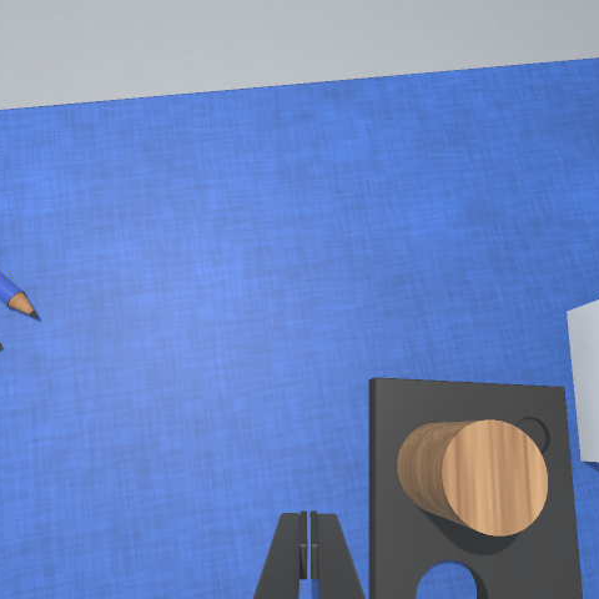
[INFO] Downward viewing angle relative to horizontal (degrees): 74
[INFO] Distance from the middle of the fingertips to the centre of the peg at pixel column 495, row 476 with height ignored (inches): 2.8
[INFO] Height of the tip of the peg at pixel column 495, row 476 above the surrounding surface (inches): 2.0
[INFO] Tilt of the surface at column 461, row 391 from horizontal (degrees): 0
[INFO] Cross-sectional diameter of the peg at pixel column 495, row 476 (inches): 1.5
